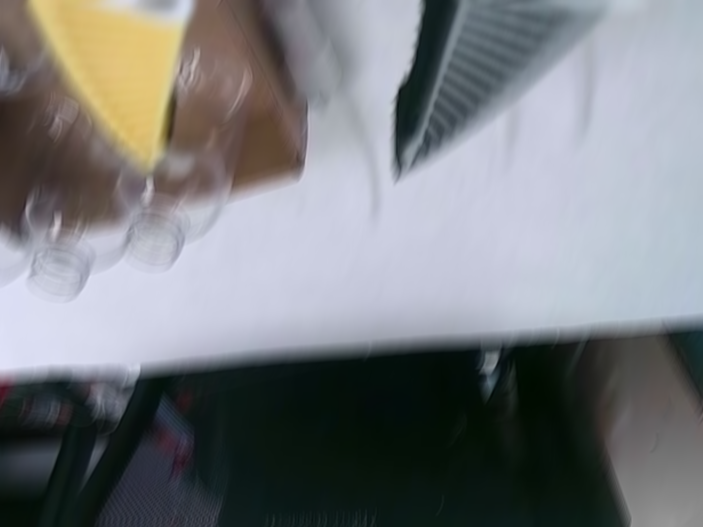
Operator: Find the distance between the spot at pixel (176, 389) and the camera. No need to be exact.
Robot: The camera is 64 centimeters from the spot at pixel (176, 389).
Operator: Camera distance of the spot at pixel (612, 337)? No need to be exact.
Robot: 107 centimeters or so.
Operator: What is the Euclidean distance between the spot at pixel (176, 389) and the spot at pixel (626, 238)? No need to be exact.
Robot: Just about 52 centimeters.
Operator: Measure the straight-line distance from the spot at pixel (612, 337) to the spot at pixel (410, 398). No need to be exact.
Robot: Close to 66 centimeters.
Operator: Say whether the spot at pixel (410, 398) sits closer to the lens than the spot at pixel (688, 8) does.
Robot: No
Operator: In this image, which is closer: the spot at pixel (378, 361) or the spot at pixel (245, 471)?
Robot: The spot at pixel (245, 471) is nearer.
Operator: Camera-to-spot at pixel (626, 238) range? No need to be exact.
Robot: Around 39 centimeters.
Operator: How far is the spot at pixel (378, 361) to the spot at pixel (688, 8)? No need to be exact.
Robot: ~48 centimeters
